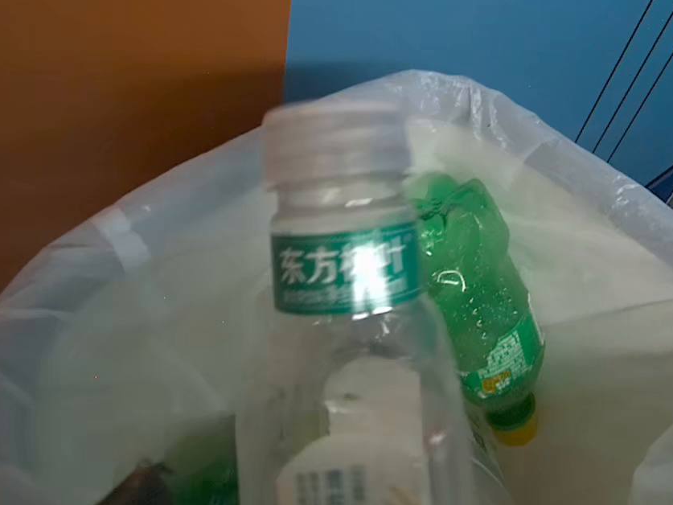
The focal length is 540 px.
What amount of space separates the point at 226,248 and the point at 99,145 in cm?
20.5

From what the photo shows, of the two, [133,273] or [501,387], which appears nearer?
[133,273]

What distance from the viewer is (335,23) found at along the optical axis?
1.170ft

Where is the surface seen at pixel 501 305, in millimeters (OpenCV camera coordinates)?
(87, 25, 277)

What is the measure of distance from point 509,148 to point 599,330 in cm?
10.1

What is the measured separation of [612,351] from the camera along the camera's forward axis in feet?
0.879

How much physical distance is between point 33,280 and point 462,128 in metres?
0.186

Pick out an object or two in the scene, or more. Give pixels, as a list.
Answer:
- clear bottle (343, 267)

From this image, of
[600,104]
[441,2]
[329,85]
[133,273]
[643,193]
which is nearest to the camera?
[133,273]

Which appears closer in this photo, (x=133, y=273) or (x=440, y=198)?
(x=133, y=273)

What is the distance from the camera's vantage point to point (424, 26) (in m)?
0.378

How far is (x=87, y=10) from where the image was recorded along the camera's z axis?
1.018ft

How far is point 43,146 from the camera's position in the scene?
1.213 feet

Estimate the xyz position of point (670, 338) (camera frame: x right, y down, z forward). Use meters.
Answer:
(0.157, 0.038, 0.238)

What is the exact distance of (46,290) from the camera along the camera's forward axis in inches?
6.92

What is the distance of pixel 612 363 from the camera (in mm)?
270

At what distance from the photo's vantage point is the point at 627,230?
23.5 cm

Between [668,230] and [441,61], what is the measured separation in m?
0.235
